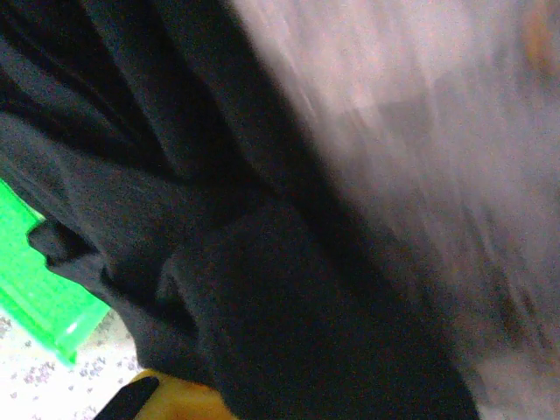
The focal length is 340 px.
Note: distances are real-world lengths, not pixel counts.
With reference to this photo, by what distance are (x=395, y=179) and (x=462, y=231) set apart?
0.037ft

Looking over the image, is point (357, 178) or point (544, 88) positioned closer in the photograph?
point (544, 88)

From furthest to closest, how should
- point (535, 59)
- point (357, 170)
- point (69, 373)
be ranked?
point (69, 373) → point (357, 170) → point (535, 59)

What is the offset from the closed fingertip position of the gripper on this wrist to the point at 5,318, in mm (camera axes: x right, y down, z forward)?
(-514, 167, 536)

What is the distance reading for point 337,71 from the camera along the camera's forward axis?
43mm

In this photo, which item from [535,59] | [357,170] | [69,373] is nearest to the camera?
[535,59]

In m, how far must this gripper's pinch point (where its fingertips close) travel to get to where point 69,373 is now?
0.745

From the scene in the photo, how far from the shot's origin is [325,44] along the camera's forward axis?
0.042 m

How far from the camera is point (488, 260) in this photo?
1.82 inches

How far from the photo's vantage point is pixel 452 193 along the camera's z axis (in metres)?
0.044

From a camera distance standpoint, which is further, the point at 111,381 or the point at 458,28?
the point at 111,381

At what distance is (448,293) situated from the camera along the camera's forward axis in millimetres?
55

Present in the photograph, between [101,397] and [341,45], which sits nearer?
[341,45]

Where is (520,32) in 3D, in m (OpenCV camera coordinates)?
(0.021, -0.016, 0.030)

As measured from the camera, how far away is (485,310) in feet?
0.171

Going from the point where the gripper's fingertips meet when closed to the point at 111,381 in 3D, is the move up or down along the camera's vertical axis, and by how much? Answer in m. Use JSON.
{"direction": "down", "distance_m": 0.309}

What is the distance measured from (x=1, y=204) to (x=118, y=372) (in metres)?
0.412

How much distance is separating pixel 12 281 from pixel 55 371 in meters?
0.309

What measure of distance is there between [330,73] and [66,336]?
1.760ft

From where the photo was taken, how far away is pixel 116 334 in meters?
0.704

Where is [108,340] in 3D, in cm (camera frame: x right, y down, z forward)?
(-35.5, 26.7, 69.4)

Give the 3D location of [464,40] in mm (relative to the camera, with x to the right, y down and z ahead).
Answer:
(18, -16, 33)

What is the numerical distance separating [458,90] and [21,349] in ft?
2.695

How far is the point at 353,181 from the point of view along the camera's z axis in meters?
0.053

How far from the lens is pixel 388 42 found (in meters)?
0.037

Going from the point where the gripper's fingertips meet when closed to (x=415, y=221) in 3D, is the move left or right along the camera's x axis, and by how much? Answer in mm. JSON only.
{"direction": "right", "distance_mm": 19}
